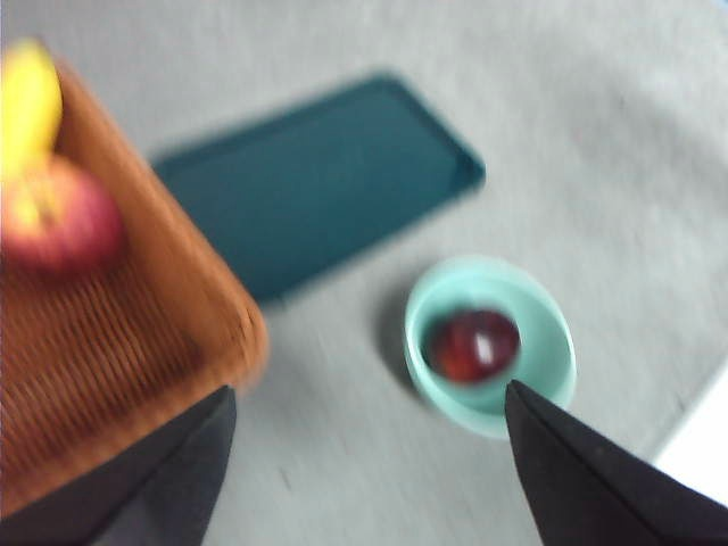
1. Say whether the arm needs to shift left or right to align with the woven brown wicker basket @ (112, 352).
left
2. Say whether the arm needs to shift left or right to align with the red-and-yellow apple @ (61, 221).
left
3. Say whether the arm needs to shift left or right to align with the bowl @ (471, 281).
right
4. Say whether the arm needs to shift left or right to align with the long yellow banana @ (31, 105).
left
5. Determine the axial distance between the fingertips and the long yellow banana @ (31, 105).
245mm
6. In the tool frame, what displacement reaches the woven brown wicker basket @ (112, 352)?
167mm to the left / 92mm down / 188mm forward
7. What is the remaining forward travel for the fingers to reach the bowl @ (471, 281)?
259mm
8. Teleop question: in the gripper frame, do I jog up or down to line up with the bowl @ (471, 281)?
down
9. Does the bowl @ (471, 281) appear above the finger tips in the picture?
yes
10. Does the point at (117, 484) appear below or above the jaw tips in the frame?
below
